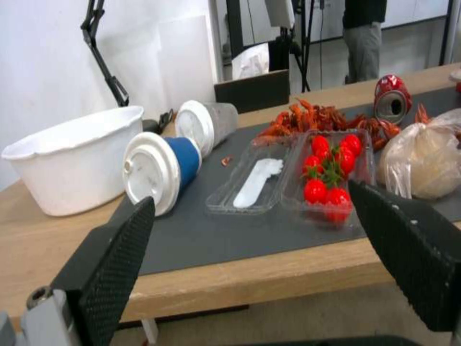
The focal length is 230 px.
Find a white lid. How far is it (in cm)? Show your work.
Position in the image: (151, 166)
Opposite edges: (122, 173), (179, 173)
Apparent size = 179 - 122 = 57 px
Physical size ≈ 8.2 cm
Distance = focal length × physical size / apparent size = 230 × 8.2 / 57 = 33.1 cm
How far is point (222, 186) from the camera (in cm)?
36.2
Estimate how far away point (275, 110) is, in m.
0.70
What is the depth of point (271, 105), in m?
0.73
